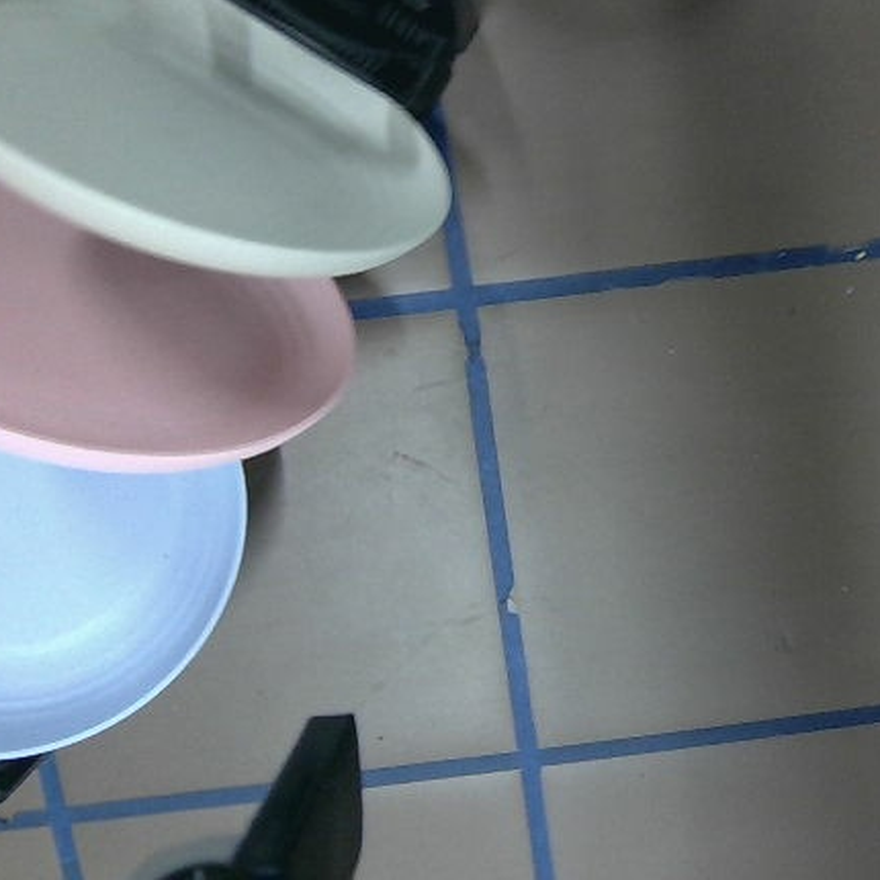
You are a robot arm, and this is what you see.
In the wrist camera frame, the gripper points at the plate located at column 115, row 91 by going up.
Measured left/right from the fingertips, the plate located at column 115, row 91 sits 18 centimeters left.
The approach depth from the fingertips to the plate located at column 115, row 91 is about 20 centimeters.
